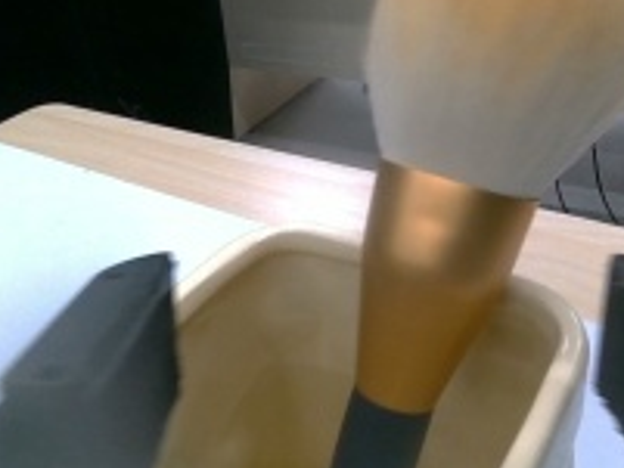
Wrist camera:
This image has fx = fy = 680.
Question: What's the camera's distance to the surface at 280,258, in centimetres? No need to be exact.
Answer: About 16 centimetres.

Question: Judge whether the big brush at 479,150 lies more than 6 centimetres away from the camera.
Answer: Yes.

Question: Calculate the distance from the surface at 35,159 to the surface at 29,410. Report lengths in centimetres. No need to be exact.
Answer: About 43 centimetres.

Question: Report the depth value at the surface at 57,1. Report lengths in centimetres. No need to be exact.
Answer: About 137 centimetres.

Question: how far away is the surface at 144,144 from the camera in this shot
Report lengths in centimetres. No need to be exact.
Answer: About 51 centimetres.

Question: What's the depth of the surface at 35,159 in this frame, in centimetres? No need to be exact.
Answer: About 46 centimetres.

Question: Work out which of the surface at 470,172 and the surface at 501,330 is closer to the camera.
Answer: The surface at 470,172.

